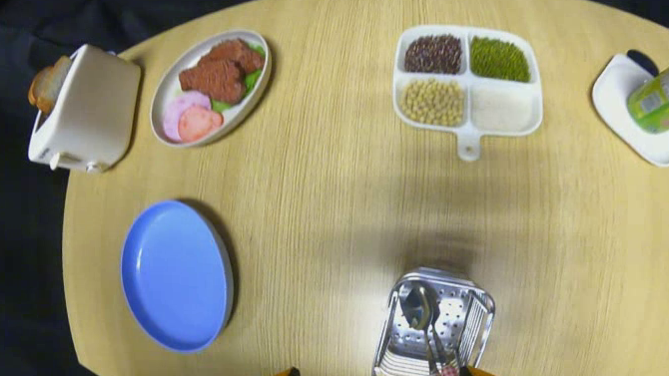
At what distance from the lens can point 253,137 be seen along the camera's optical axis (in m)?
0.384

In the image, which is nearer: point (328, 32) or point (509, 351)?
point (509, 351)

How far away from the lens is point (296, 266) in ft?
1.080

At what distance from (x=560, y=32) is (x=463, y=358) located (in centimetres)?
45.0

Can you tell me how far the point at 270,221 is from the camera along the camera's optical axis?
0.350 metres

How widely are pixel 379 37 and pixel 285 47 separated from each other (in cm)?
12.8

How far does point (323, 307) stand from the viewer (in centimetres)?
31.0

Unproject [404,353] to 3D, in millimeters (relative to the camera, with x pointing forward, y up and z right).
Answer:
(264, -177, 63)

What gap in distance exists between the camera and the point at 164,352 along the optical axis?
14.55 inches

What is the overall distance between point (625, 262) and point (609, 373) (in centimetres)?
13.9

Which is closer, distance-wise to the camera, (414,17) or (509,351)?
(509,351)

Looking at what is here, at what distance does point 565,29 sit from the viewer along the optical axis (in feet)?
0.959

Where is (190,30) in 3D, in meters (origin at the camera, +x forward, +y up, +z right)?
(0.502, 0.350, -0.277)

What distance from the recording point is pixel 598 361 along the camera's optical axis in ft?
0.658

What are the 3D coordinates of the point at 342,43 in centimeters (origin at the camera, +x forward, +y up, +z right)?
(37.8, 21.2, 0.4)

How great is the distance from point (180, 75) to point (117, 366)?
55.9 centimetres

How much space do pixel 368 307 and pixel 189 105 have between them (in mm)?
379

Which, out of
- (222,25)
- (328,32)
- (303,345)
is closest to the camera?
(303,345)

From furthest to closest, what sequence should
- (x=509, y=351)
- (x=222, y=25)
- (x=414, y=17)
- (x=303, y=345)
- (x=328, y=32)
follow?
(x=222, y=25) > (x=328, y=32) > (x=414, y=17) > (x=303, y=345) > (x=509, y=351)

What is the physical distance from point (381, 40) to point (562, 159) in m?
0.257

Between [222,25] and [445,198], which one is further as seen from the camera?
[222,25]

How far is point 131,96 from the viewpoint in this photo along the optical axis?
46.9cm

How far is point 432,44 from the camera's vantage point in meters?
0.323
